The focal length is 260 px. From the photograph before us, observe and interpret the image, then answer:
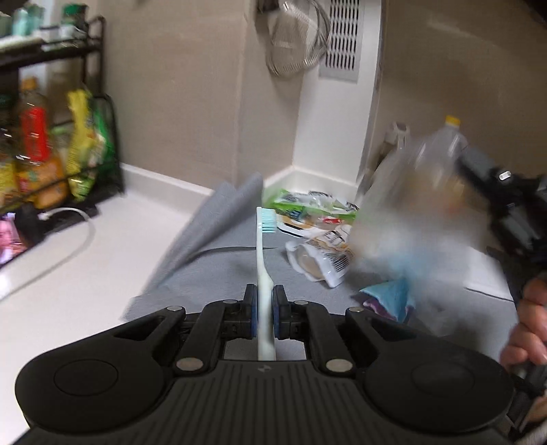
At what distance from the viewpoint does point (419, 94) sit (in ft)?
1.568

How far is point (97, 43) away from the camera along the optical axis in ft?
1.117

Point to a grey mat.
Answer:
(218, 263)

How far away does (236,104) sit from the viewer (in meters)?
0.324

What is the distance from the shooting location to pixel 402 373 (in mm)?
51

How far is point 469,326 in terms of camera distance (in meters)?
0.246

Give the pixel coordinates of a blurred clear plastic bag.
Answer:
[410,219]

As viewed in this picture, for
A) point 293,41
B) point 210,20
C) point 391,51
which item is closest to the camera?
point 210,20

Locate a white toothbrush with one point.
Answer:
[263,274]

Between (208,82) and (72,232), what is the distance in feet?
1.152

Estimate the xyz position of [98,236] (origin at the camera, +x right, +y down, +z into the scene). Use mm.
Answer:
(-287, 15, 368)

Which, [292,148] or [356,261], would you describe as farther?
[292,148]

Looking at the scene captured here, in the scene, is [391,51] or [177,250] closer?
[177,250]

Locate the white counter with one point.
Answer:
(102,259)

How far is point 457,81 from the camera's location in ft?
1.344

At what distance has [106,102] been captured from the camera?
0.398 m

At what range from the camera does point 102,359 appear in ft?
0.174

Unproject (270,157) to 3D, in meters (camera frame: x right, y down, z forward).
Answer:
(0.007, -0.129, 0.460)

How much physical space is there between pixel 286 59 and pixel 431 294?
42.8 centimetres

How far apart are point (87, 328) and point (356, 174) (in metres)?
0.543

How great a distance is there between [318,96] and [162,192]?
37.1 cm
